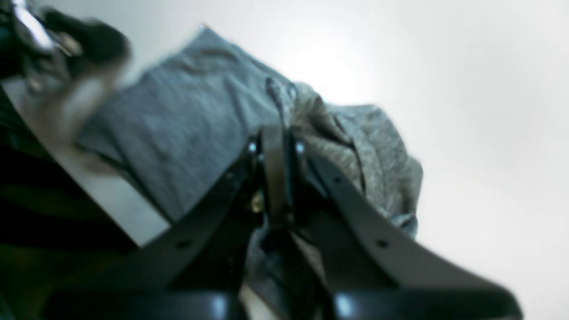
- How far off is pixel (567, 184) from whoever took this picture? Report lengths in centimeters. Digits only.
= 20.6
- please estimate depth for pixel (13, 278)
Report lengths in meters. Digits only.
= 1.090
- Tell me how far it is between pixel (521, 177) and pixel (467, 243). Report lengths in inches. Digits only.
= 3.0
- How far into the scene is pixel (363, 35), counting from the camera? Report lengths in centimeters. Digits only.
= 25.6
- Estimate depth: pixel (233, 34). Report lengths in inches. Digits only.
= 10.8
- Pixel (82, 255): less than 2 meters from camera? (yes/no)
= yes
